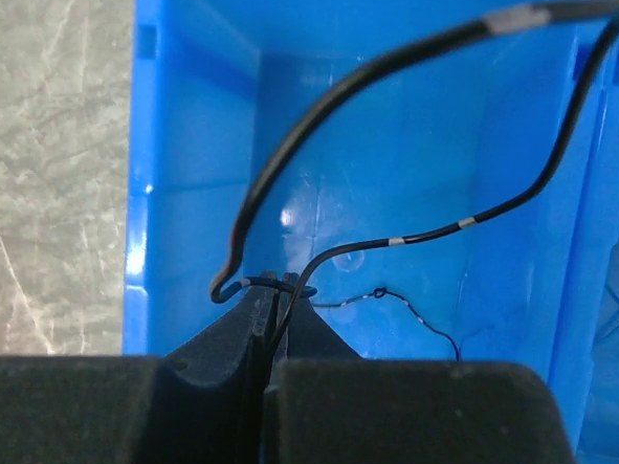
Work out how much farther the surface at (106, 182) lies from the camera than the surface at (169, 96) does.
4.9 inches
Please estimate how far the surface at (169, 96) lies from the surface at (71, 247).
7.2 inches
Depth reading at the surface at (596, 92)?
5.3 inches
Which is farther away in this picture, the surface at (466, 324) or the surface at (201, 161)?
the surface at (466, 324)
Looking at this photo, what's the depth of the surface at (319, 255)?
10.4 inches
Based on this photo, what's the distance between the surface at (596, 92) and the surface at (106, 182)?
10.4 inches
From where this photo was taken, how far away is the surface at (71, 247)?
11.7 inches
